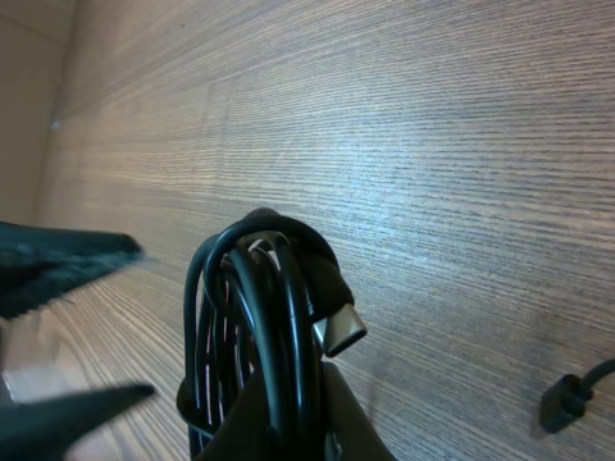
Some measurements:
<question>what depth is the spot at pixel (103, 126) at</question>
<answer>Approximately 57.9 centimeters.</answer>
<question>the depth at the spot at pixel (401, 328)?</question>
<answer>Approximately 20.6 centimeters.</answer>
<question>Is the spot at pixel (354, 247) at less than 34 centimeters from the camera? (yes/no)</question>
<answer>Yes.</answer>
